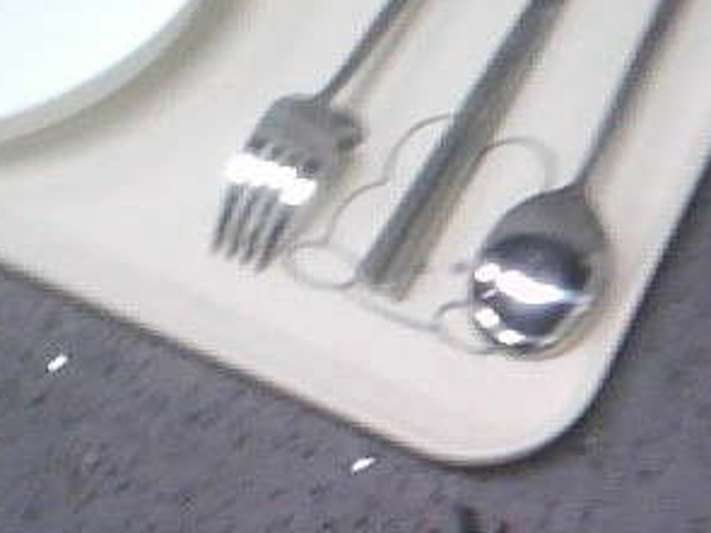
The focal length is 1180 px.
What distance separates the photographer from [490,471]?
0.303 metres

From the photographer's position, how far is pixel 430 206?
0.346 metres

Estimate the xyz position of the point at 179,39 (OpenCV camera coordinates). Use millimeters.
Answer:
(-55, -72, 386)

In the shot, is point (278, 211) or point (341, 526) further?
point (278, 211)

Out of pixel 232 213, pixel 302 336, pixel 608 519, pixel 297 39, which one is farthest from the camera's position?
pixel 297 39

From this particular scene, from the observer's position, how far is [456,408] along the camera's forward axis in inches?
12.23

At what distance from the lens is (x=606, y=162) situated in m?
0.353

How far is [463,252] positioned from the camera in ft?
1.111

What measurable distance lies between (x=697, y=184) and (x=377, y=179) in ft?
0.314

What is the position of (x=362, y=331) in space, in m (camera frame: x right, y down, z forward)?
(0.002, 0.018, 0.326)

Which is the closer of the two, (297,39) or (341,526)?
(341,526)

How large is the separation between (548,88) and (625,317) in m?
0.092

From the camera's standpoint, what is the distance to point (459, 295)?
331mm

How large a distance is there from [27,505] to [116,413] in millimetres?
32

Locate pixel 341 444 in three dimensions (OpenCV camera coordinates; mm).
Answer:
(-4, 47, 309)

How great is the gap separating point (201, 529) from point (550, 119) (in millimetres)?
162

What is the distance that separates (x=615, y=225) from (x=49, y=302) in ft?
0.530

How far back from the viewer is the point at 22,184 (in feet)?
1.177

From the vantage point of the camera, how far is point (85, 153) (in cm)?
36.4

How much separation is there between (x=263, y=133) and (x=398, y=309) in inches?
2.92

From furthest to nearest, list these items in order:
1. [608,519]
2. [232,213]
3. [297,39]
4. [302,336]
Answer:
1. [297,39]
2. [232,213]
3. [302,336]
4. [608,519]

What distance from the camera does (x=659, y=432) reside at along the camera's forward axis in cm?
30.6

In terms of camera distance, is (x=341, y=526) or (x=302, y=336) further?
(x=302, y=336)
